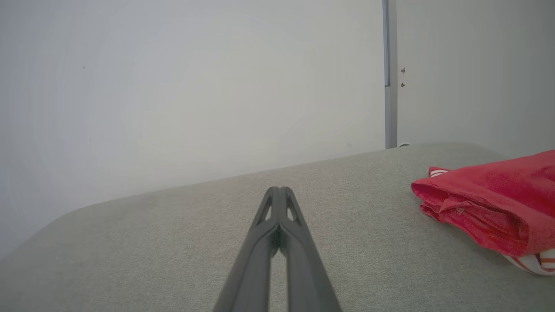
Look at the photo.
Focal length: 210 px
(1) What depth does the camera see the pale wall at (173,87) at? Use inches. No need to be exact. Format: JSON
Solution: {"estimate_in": 23}
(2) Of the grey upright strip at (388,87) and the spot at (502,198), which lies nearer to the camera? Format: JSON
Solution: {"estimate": "spot at (502,198)"}
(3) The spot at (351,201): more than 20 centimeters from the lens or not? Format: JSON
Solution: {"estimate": true}
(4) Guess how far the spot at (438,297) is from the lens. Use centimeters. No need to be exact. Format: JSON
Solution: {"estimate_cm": 18}
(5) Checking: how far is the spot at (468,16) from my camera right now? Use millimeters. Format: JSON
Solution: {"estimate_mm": 514}
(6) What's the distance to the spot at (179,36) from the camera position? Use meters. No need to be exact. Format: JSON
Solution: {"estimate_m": 0.52}
